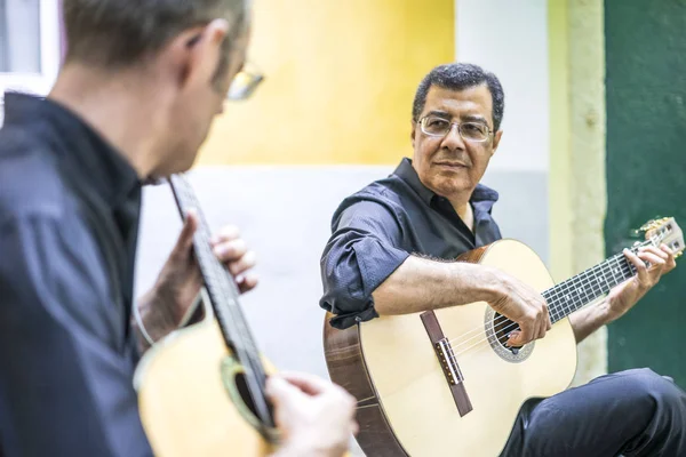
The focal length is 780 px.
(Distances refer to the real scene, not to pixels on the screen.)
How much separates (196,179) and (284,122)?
435 mm

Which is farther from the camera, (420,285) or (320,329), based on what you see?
(320,329)

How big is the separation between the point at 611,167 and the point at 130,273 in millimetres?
3065

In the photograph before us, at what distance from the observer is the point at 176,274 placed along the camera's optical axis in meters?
1.37

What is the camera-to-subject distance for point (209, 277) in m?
1.24

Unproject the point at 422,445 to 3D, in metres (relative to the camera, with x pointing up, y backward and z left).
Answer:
(-0.59, -2.13, -0.22)

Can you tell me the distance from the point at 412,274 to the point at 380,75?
137 cm

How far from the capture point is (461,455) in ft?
7.24

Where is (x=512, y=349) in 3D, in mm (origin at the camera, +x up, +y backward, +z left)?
(-375, -2439, -528)

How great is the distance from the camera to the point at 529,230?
12.1 ft

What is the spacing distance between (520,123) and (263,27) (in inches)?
53.2

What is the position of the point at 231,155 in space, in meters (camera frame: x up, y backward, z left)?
(0.27, -2.96, 0.42)

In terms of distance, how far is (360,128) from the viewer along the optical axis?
323cm

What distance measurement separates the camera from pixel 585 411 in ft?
7.48

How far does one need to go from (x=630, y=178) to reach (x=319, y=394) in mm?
3063

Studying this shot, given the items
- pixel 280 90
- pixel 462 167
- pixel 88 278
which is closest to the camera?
pixel 88 278

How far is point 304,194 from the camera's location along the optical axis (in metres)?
3.10

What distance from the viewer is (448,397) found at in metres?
2.22

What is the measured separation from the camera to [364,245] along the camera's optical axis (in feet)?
6.97

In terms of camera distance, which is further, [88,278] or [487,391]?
[487,391]

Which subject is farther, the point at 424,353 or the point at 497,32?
the point at 497,32

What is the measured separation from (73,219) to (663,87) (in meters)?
3.39

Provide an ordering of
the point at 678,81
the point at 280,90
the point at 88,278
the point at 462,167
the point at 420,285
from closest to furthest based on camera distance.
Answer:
the point at 88,278, the point at 420,285, the point at 462,167, the point at 280,90, the point at 678,81
